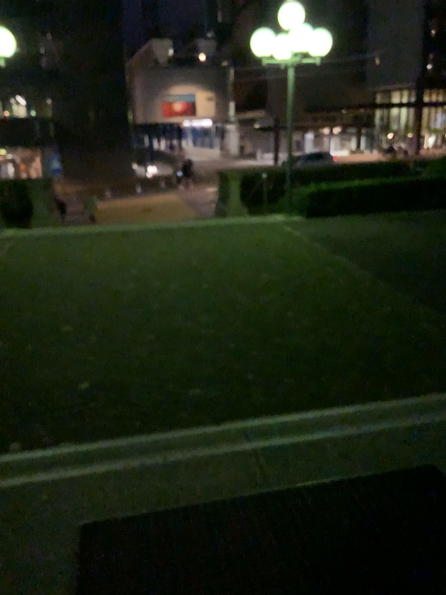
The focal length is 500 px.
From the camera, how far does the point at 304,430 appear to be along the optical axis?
264 cm

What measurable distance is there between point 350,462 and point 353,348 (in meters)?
2.25

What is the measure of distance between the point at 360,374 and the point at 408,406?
1.20 m

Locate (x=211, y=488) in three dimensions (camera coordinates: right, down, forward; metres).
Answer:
(-0.05, 0.85, 2.17)

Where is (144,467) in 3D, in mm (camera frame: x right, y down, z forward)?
(-361, 816, 2334)

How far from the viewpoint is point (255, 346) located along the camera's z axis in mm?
4617

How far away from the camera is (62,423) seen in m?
3.44

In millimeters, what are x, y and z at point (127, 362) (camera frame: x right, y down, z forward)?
(-815, 619, 4355)

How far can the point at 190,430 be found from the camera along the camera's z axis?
2.81 metres

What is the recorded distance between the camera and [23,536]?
76.7 inches

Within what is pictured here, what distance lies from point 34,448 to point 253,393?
1.56m

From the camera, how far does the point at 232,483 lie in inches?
86.4

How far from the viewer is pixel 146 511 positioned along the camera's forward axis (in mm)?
2049

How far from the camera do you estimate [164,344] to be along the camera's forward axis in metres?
4.73

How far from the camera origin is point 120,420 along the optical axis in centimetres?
348
